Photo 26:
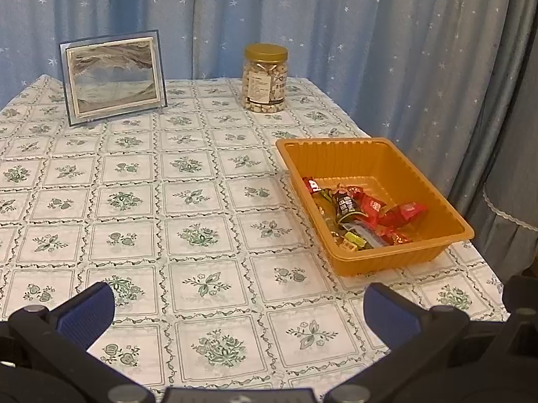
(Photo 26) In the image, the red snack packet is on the right.
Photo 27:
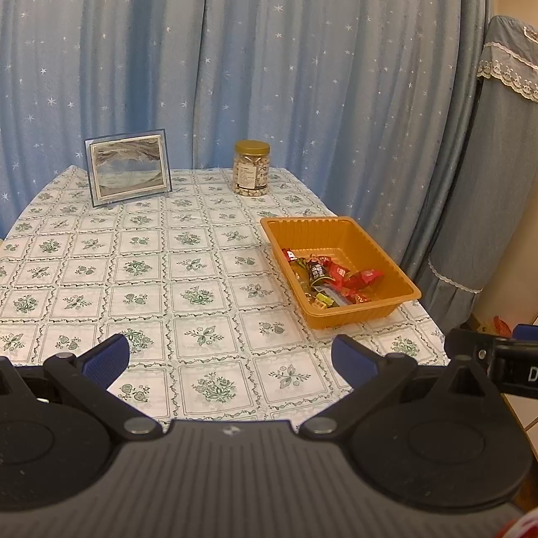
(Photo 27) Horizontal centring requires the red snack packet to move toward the left.
